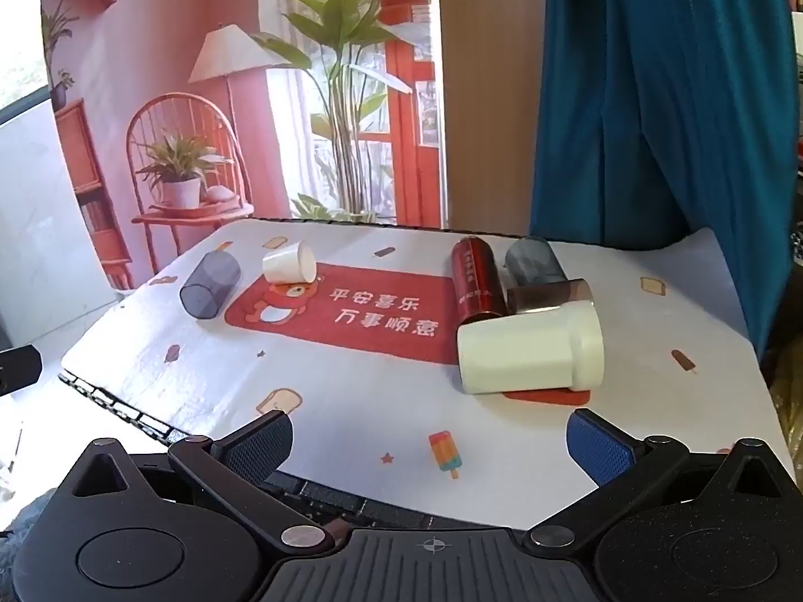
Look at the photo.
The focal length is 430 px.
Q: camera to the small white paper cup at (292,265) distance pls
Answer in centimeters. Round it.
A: about 59 cm
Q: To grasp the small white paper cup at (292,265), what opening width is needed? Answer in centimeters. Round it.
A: about 5 cm
